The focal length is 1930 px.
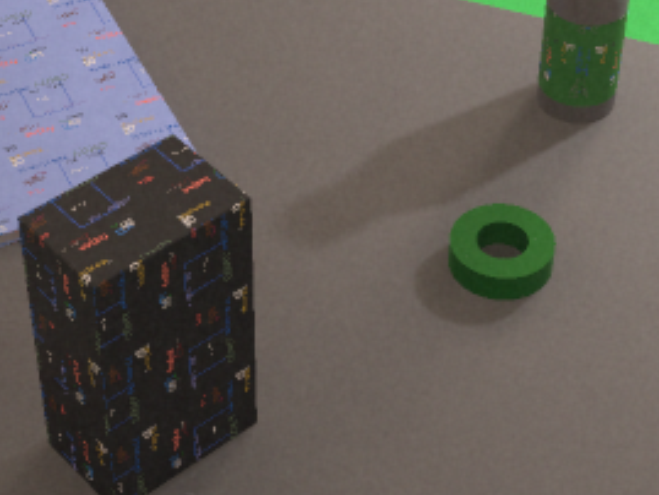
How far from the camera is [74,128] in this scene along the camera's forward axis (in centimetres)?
125.0

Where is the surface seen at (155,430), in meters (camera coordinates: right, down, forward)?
(-0.091, 0.096, 1.024)

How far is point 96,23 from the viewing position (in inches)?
52.30

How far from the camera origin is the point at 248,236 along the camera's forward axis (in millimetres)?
984

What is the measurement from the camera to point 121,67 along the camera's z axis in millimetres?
1295

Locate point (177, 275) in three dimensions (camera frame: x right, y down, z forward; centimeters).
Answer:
(-7.5, 1.4, 96.2)

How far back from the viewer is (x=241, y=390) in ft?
3.477

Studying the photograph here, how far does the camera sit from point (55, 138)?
1.243m

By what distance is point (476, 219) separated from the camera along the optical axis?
3.874 ft

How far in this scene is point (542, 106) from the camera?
1.282 m

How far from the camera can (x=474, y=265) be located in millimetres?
1153
